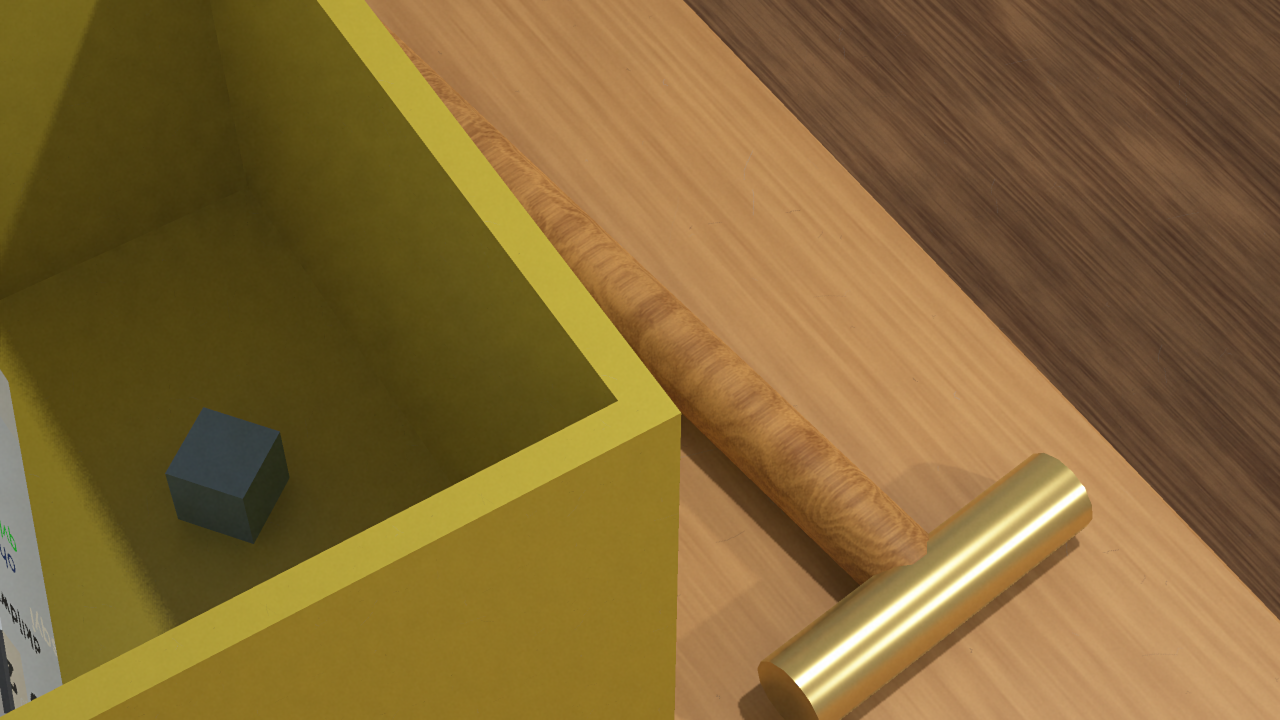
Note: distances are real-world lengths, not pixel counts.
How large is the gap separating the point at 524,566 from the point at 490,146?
0.255 metres

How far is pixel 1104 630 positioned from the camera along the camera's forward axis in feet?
2.424

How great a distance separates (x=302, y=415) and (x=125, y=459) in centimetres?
5.6

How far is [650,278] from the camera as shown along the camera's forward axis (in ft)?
2.581

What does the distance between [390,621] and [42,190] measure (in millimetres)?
270

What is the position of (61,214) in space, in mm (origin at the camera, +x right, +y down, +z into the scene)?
(-184, -46, 794)

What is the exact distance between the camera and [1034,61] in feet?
6.218

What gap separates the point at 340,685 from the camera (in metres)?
0.582

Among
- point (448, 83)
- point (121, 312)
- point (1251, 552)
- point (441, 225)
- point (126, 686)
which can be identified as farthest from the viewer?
point (1251, 552)

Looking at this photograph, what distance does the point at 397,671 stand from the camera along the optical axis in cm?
59.3

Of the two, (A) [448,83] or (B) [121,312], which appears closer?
(B) [121,312]

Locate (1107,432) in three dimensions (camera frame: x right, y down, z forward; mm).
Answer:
(318, 49, 1697)

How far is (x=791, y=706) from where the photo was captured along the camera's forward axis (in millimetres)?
712

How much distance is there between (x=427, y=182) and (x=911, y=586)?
18.9 centimetres

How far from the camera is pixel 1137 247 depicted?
1.790 m

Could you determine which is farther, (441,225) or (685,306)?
(685,306)

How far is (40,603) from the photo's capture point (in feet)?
2.177
